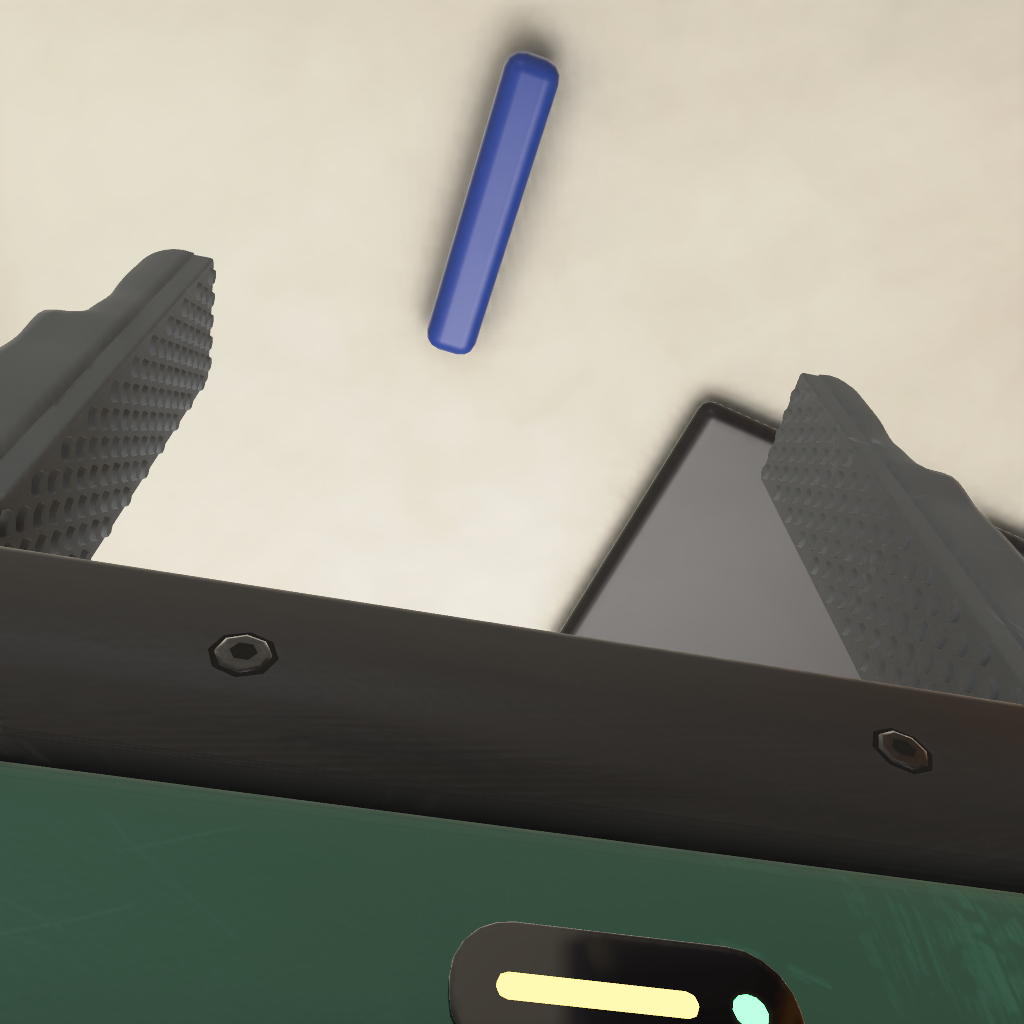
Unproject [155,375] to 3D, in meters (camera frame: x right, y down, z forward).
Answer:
(-0.053, -0.020, 0.143)

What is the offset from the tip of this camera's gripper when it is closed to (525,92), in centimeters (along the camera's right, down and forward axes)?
(0.5, -8.9, 8.1)

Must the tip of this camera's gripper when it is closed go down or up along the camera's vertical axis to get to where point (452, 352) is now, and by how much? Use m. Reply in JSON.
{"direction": "up", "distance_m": 0.024}

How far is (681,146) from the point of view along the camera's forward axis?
28.7 centimetres

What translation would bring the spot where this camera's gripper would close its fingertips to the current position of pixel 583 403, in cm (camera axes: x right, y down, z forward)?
(2.6, -1.1, 14.6)

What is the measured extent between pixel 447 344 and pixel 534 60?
85mm

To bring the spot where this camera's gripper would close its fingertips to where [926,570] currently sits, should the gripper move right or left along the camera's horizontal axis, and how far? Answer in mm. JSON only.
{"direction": "right", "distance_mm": 57}

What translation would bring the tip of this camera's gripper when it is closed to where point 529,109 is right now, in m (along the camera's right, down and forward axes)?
(0.006, -0.086, 0.083)

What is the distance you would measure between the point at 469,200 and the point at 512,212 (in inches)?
0.51

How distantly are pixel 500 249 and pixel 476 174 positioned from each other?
0.023m

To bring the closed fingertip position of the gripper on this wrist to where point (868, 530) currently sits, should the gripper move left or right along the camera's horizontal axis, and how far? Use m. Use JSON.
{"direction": "right", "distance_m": 0.055}

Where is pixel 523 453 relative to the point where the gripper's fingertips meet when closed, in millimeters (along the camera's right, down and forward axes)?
(5, 6, 155)

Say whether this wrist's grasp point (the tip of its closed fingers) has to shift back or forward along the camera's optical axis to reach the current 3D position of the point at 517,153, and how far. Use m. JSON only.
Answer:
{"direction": "forward", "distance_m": 0.089}

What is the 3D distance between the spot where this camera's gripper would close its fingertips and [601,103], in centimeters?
13.7

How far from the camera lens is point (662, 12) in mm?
268

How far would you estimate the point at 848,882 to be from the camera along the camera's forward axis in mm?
61

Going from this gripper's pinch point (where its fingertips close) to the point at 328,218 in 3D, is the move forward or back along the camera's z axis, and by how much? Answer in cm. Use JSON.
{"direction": "forward", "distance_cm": 11.2}

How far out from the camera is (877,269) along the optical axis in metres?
0.308

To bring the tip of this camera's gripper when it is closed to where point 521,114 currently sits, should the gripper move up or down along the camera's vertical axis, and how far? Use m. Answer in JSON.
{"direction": "up", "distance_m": 0.084}

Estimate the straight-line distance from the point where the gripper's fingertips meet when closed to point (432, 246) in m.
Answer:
0.132
